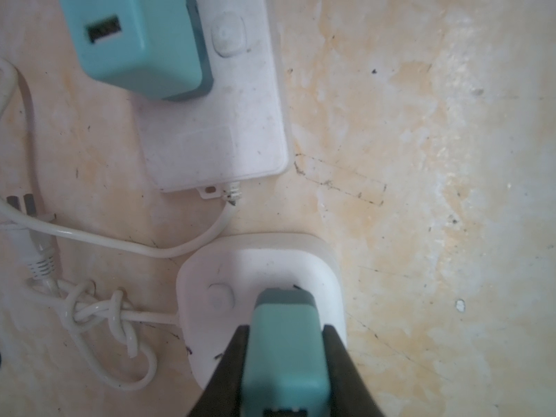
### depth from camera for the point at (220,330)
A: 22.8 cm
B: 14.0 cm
B: 14.0 cm

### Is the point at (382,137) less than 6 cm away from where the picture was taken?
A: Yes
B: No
B: No

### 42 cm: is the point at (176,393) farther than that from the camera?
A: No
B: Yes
A: No

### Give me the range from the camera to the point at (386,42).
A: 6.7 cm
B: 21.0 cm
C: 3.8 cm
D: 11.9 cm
D: 11.9 cm

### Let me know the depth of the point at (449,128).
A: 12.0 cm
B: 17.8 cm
A: 12.0 cm

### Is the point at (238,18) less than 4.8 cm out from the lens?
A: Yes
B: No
B: No

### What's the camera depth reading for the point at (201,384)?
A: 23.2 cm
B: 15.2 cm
B: 15.2 cm

